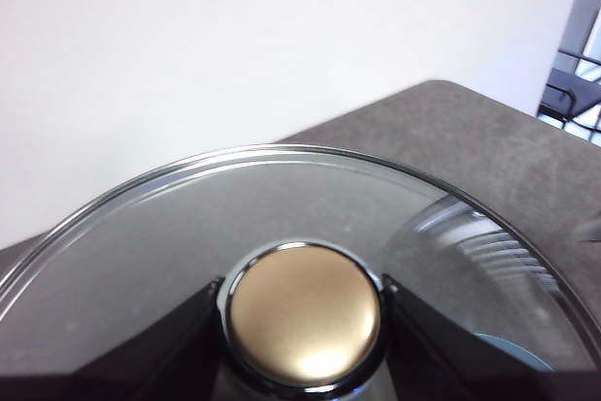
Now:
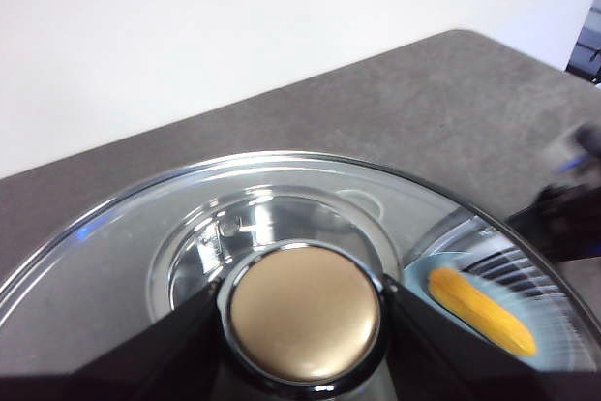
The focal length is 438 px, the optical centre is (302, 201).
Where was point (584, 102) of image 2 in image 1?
[568, 154]
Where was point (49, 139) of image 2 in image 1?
[8, 219]
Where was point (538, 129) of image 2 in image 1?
[527, 185]
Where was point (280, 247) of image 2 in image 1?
moved
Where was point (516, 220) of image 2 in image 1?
hidden
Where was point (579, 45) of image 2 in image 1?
[549, 86]
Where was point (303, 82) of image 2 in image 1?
[282, 141]
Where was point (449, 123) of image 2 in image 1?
hidden
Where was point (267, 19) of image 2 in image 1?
[244, 82]
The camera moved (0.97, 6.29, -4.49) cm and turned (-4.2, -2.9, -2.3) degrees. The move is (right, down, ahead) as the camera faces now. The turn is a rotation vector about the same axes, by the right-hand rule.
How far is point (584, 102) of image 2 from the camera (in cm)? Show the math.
Match in image 1: (568, 154)
Lens distortion: small
Corrected for the turn = (568, 154) rotated by (4.2, 2.9, 2.3) degrees = (605, 131)
Parallax in y = 131 - 102 = 29 px
Pixels from centre = 131 - 201 = -70 px
Depth = (focal length * move down - pixels from centre * move ahead) / parallax = (438 * 6.29 - (-70) * (-4.49)) / 29 = (2755.02 - 314.3) / 29 = 2440.72 / 29 = 84.2 cm
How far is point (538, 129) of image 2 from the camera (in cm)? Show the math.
Match in image 1: (527, 185)
Lens distortion: small
Corrected for the turn = (527, 185) rotated by (4.2, 2.9, 2.3) degrees = (558, 162)
Parallax in y = 162 - 129 = 33 px
Pixels from centre = 162 - 201 = -39 px
Depth = (focal length * move down - pixels from centre * move ahead) / parallax = (438 * 6.29 - (-39) * (-4.49)) / 33 = (2755.02 - 175.11) / 33 = 2579.91 / 33 = 78.2 cm
